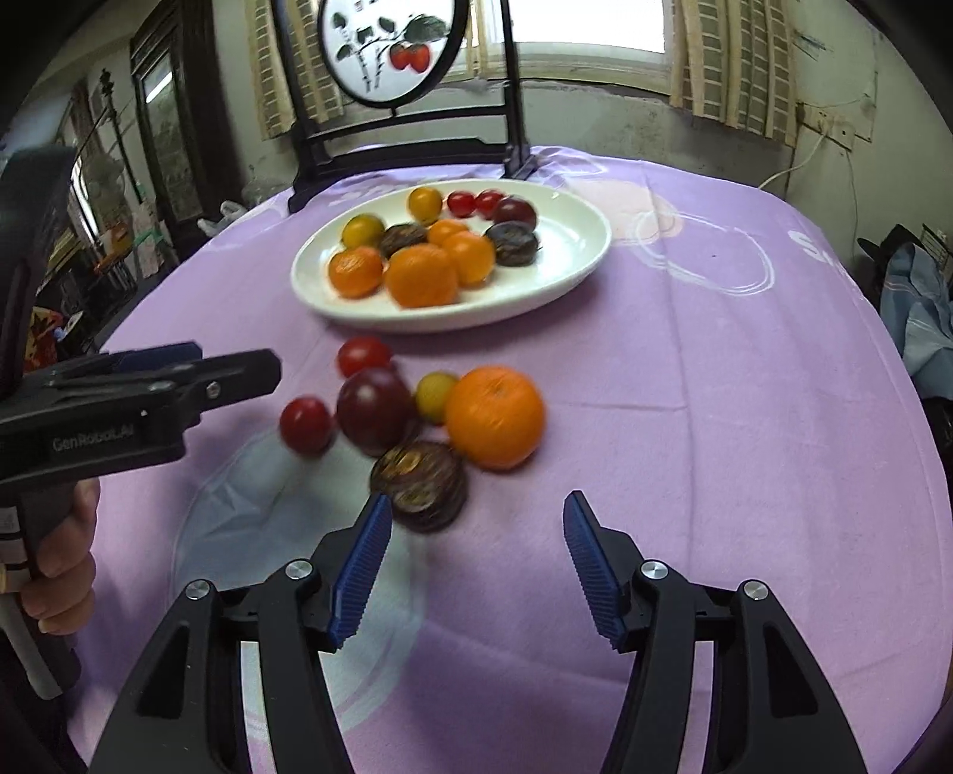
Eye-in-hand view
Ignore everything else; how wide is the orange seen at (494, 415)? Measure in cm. About 4.4cm.
